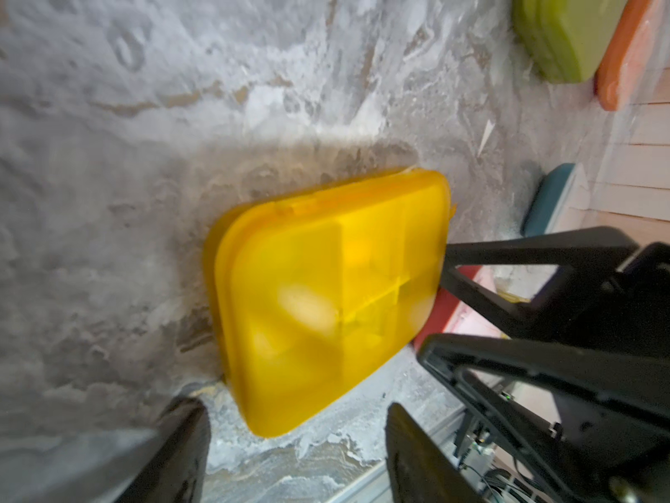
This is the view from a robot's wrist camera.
[request] Estimate depth: the blue-grey pillbox at (550,196). (in centimetres)
[reply] 22.9 centimetres
[request] The gripper should point straight at the blue-grey pillbox at (550,196). How far must it move in each in-plane direction in centimetres?
[reply] 20.7 centimetres to the right, then 2.6 centimetres up
